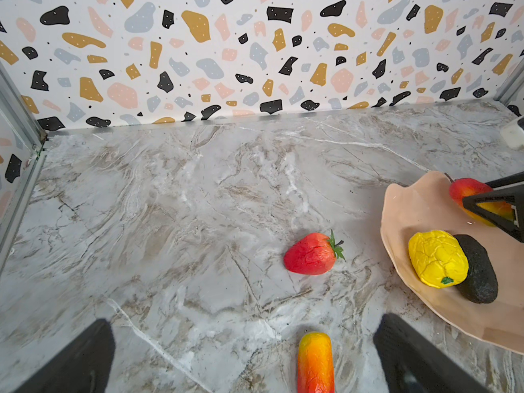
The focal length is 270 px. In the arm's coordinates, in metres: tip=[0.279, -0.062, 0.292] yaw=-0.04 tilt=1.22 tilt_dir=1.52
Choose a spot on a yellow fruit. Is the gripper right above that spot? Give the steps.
Yellow fruit: pixel (438, 258)
Spot straight below the gripper: below the picture
Offset right in the picture ~ 0.270 m
Offset up in the picture ~ 0.144 m
Picture right, in the arm's axes = (cos(yaw), sin(yaw)) = (cos(-0.04), sin(-0.04)) = (0.999, -0.040)
Picture up, in the arm's axes = (-sin(yaw), cos(yaw)) = (0.040, 0.999)
Move = offset right * picture right + offset up * picture up = 0.270 * (0.999, -0.040) + 0.144 * (0.040, 0.999) = (0.275, 0.133) m
Target = tip + move = (0.279, -0.062) + (0.275, 0.133) = (0.554, 0.071) m
Length of the move = sqrt(0.275**2 + 0.133**2) = 0.305 m
Lined up (within 0.02 m)? 0.305 >= 0.02, so no
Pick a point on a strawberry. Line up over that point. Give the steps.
Strawberry: pixel (309, 258)
Spot straight below the gripper: below the picture
Offset right in the picture ~ 0.105 m
Offset up in the picture ~ 0.155 m
Picture right, in the arm's axes = (cos(yaw), sin(yaw)) = (cos(-0.04), sin(-0.04)) = (0.999, -0.040)
Picture up, in the arm's axes = (-sin(yaw), cos(yaw)) = (0.040, 0.999)
Move = offset right * picture right + offset up * picture up = 0.105 * (0.999, -0.040) + 0.155 * (0.040, 0.999) = (0.111, 0.151) m
Target = tip + move = (0.279, -0.062) + (0.111, 0.151) = (0.390, 0.089) m
Length of the move = sqrt(0.111**2 + 0.151**2) = 0.187 m
Already lined up (within 0.02 m)? 0.187 >= 0.02, so no
